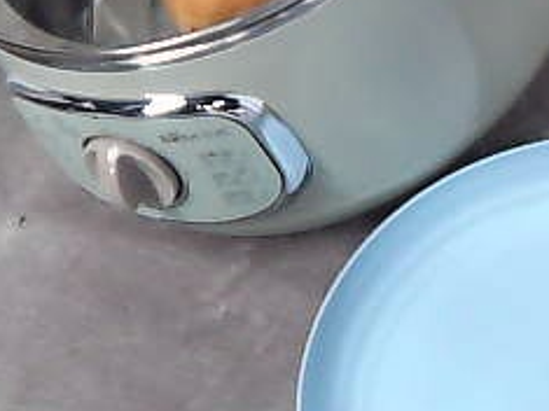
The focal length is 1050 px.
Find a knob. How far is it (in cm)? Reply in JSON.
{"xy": [136, 178], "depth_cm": 38.9}
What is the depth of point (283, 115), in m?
0.36
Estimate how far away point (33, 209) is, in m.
0.52
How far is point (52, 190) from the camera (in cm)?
52.1
